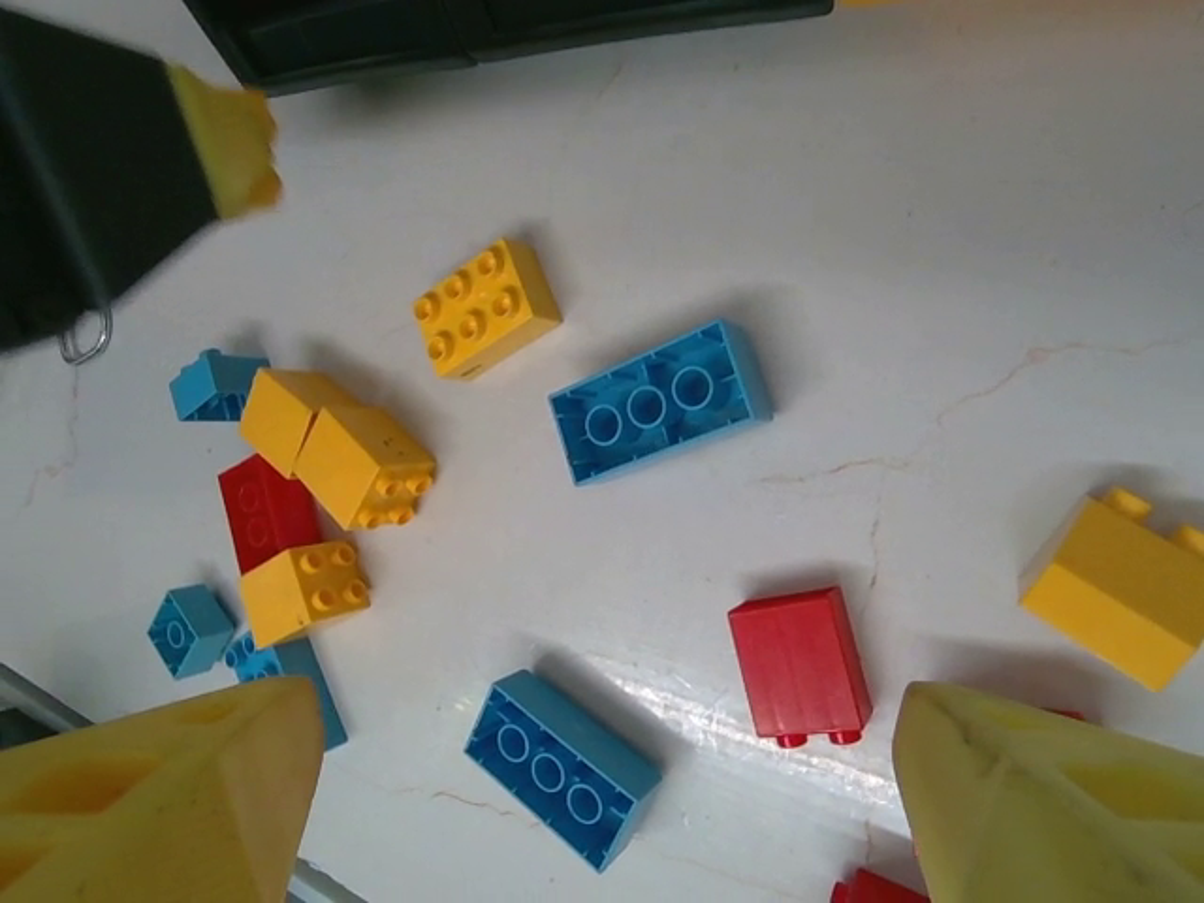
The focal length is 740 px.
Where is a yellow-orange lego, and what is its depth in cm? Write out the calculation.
Position in the image: (491, 309)
Edges: (426, 346), (543, 274)
Size in pixels = √((543 - 426)² + (346 - 274)²) = 137 px
True size ≈ 5.1 cm
Distance = focal length · true size / size in pixels = 740 · 5.1 / 137 = 27.5 cm
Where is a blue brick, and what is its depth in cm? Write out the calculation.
Position in the image: (190, 631)
Edges: (168, 593), (212, 664)
Size in pixels = √((212 - 168)² + (664 - 593)²) = 84 px
True size ≈ 4.1 cm
Distance = focal length · true size / size in pixels = 740 · 4.1 / 84 = 36.1 cm
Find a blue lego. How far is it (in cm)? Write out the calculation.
Position in the image: (584, 781)
Edges: (484, 706), (635, 824)
Size in pixels = √((635 - 484)² + (824 - 706)²) = 192 px
True size ≈ 6.5 cm
Distance = focal length · true size / size in pixels = 740 · 6.5 / 192 = 25.1 cm
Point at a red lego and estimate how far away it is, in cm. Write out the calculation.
Position in the image: (796, 648)
Edges: (784, 596), (817, 732)
Size in pixels = √((817 - 784)² + (732 - 596)²) = 140 px
True size ≈ 3.9 cm
Distance = focal length · true size / size in pixels = 740 · 3.9 / 140 = 20.6 cm
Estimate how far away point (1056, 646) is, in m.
0.193
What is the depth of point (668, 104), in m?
0.246
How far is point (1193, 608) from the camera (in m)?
0.159
